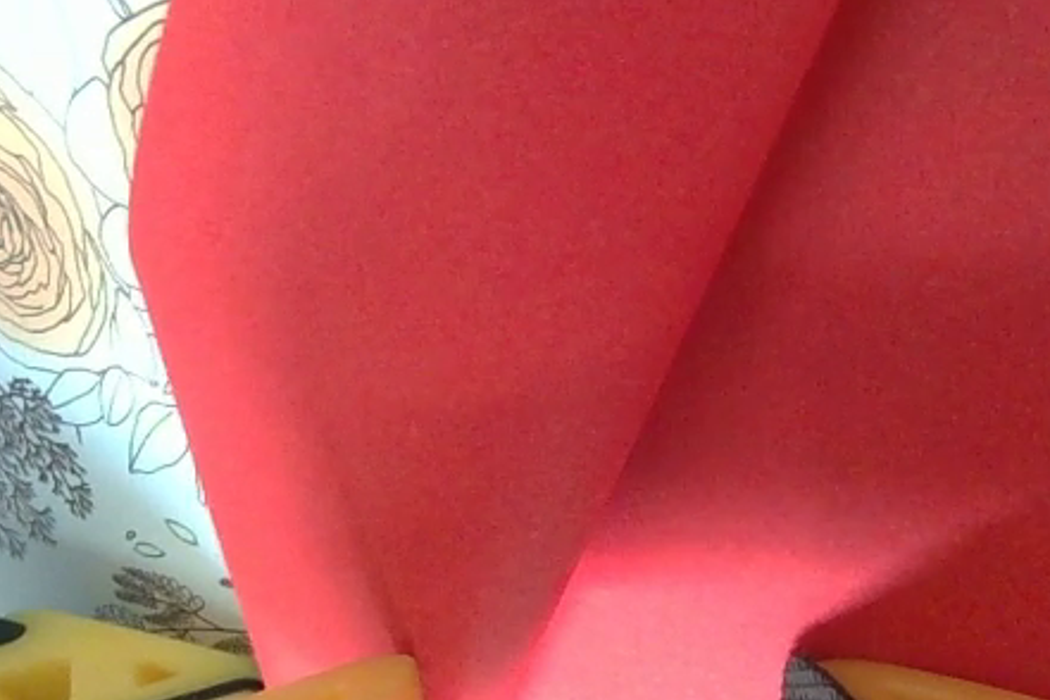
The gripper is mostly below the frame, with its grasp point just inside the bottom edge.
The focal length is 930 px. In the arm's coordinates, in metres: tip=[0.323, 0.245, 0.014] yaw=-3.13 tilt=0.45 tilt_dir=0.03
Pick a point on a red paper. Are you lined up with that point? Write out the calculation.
Red paper: pixel (632, 241)
Going straight down, the gripper lands at: (639, 664)
Gap right in the image ≈ 0.001 m
Gap up in the image ≈ 0.047 m
Image right, in the arm's axes = (cos(yaw), sin(yaw)) = (cos(-3.13), sin(-3.13)) = (-1.000, -0.012)
Image up, in the arm's axes = (-sin(yaw), cos(yaw)) = (0.012, -1.000)
Move = gap right × image right + gap up × image up = 0.001 × (-1.000, -0.012) + 0.047 × (0.012, -1.000) = (0.000, -0.047) m
Target = tip + move = (0.323, 0.245) + (0.000, -0.047) = (0.323, 0.198) m
Length of the move = √(0.000² + (-0.047)²) = 0.047 m
Lined up (within 0.02 m)? 0.047 ≥ 0.02, so no
